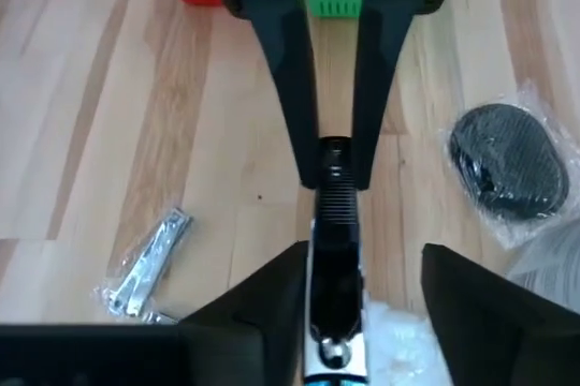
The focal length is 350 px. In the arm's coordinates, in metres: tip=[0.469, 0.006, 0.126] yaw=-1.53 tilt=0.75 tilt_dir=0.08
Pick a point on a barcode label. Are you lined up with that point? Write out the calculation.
Barcode label: at (527, 279)
Spot straight below the gripper: (368, 253)
Error right in the picture ~ 0.091 m
Error up in the picture ~ 0.005 m, ignoring height (the point only appears below the landing spot because of the viewpoint)
Picture right, in the arm's axes = (cos(yaw), sin(yaw)) = (cos(-1.53), sin(-1.53)) = (0.041, -0.999)
Picture up, in the arm's axes = (-sin(yaw), cos(yaw)) = (0.999, 0.041)
Move = error right * picture right + error up * picture up = 0.091 * (0.041, -0.999) + 0.005 * (0.999, 0.041) = (0.009, -0.091) m
Target = tip + move = (0.469, 0.006) + (0.009, -0.091) = (0.478, -0.085) m
Length of the move = sqrt(0.009**2 + (-0.091)**2) = 0.091 m
Lined up (within 0.02 m)? 0.091 >= 0.02, so no
